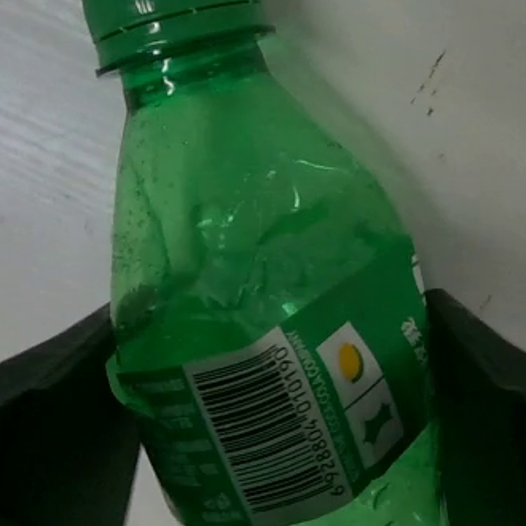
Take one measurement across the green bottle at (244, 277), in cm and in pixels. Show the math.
Physical size: about 5.2 cm
Edge pixels: (112, 292), (414, 258)
Size in pixels = sqrt((414 - 112)^2 + (292 - 258)^2) = 304 px
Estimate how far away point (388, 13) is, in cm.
12.8
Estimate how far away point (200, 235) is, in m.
0.09
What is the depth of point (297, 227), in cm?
9.6
